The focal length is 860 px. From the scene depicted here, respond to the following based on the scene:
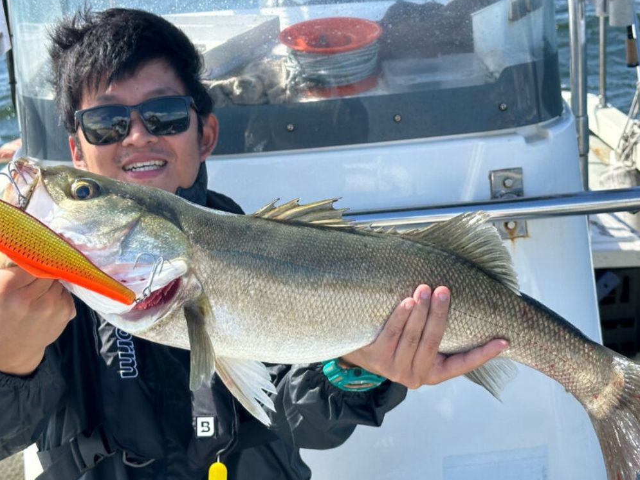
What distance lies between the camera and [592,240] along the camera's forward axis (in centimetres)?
435

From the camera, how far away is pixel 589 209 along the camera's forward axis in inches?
92.8

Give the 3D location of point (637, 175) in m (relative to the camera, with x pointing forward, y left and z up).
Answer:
(5.60, -2.07, 0.42)

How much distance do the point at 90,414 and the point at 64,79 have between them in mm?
899

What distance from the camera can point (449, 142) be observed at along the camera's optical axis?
2758 mm

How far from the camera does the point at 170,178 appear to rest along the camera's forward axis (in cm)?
218

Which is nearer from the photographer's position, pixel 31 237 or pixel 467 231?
pixel 31 237

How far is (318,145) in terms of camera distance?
9.16ft

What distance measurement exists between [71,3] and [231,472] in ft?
5.26

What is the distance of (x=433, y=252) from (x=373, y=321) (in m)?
0.20

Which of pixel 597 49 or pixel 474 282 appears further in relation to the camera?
pixel 597 49

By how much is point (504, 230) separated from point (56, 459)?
1.51 m

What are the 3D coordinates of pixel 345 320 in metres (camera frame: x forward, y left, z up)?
(1.82, -0.05, -0.17)

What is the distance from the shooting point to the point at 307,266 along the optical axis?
1817 mm

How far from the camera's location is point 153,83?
2257 millimetres

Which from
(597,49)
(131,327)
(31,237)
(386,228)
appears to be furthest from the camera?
(597,49)

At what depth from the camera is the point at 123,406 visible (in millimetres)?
2169

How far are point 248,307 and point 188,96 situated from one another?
27.6 inches

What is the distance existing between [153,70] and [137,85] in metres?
0.08

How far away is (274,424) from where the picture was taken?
2230mm

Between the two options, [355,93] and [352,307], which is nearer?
[352,307]

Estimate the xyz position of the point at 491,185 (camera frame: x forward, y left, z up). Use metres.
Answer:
(2.76, -0.55, 0.17)

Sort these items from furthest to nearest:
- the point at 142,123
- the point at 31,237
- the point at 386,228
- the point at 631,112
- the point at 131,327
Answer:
1. the point at 631,112
2. the point at 386,228
3. the point at 142,123
4. the point at 131,327
5. the point at 31,237
